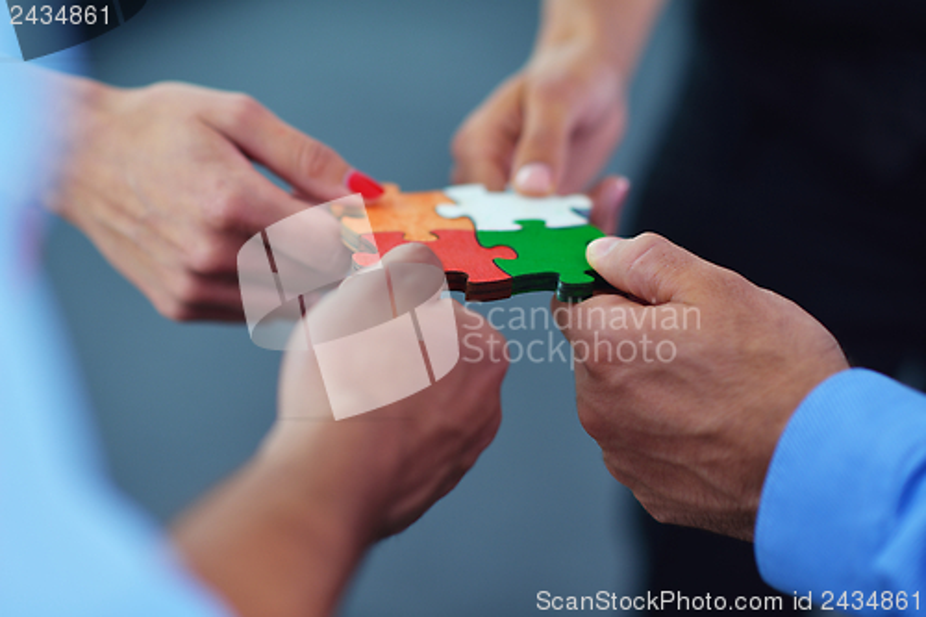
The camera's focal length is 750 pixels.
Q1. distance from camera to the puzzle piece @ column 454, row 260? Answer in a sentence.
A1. The depth is 12.3 inches.

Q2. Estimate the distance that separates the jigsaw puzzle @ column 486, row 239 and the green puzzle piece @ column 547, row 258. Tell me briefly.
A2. Close to 1.2 inches.

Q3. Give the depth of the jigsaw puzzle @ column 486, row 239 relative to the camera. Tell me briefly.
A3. 13.0 inches or so.

